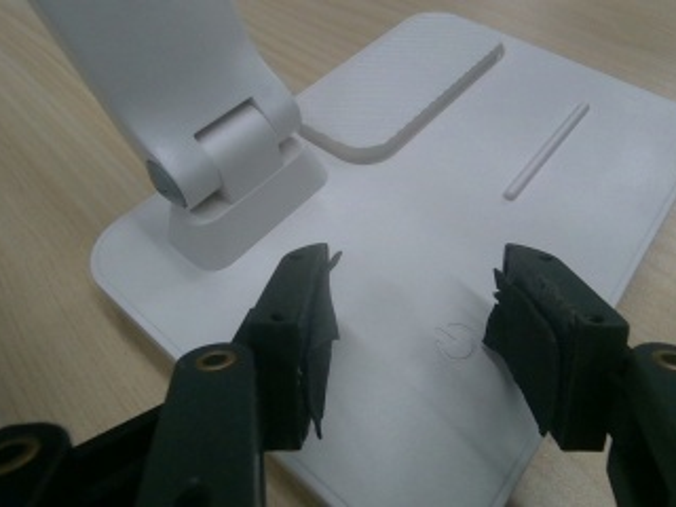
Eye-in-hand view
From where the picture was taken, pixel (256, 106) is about 115 mm away.
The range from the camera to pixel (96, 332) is 136 mm.
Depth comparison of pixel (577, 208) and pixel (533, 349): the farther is pixel (577, 208).
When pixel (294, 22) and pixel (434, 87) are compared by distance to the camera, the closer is pixel (434, 87).
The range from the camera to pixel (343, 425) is 99 mm.
